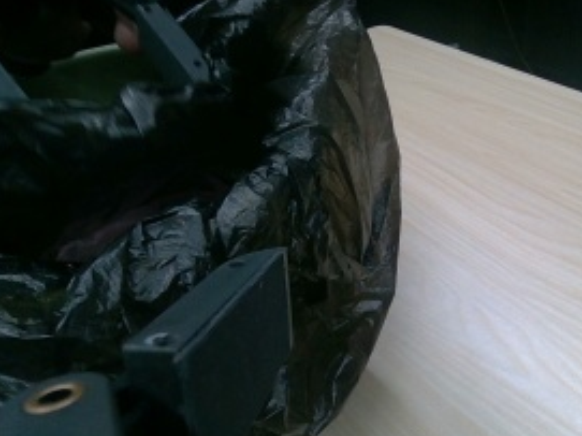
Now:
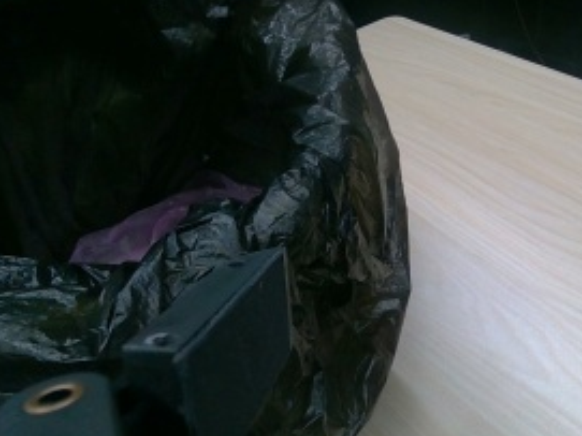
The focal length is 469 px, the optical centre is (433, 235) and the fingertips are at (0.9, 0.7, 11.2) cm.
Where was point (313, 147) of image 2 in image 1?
[281, 147]
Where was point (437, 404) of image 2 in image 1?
[418, 402]
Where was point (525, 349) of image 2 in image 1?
[505, 346]
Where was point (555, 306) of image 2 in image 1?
[535, 304]
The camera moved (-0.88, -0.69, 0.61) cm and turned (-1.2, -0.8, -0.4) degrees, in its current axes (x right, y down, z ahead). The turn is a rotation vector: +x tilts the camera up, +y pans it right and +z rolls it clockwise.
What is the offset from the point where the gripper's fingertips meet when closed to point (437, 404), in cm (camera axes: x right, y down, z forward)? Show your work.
Match in image 1: (418, 402)
Lens distortion: small
Corrected for the turn = (418, 402) rotated by (1.2, 0.8, 0.4) degrees = (424, 391)
Parallax in x = 424 - 437 = -13 px
Pixels from centre = 424 - 433 = -9 px
Depth = (focal length * move right - pixels from centre * move ahead) / parallax = (469 * (-0.88) - (-9) * 0.61) / (-13) = (-412.72 - (-5.49)) / (-13) = -407.23 / (-13) = 31.3 cm
Right of the camera = (x - centre x) * depth / focal length = (437 - 433) * 31.3 / 469 = 0.3 cm
Down from the camera = (y - centre y) * depth / focal length = (404 - 235) * 31.3 / 469 = 11.3 cm
Offset = (right, down, depth) - fingertips = (0.3, 11.3, 31.3) - (0.9, 0.7, 11.2) = (-0.6, 10.6, 20.1) cm
Is that point where the fingertips would close? no
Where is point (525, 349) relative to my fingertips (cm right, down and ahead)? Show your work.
Match in image 1: (505, 346)
Lens distortion: small
Corrected for the turn = (505, 346) rotated by (1.2, 0.8, 0.4) degrees = (511, 336)
Parallax in x = 511 - 525 = -14 px
Pixels from centre = 511 - 433 = 78 px
Depth = (focal length * move right - pixels from centre * move ahead) / parallax = (469 * (-0.88) - 78 * 0.61) / (-14) = (-412.72 - 47.58) / (-14) = -460.3 / (-14) = 32.9 cm
Right of the camera = (x - centre x) * depth / focal length = (525 - 433) * 32.9 / 469 = 6.5 cm
Down from the camera = (y - centre y) * depth / focal length = (349 - 235) * 32.9 / 469 = 8.0 cm
Offset = (right, down, depth) - fingertips = (6.5, 8.0, 32.9) - (0.9, 0.7, 11.2) = (5.6, 7.3, 21.7) cm
Is that point where the fingertips would close? no
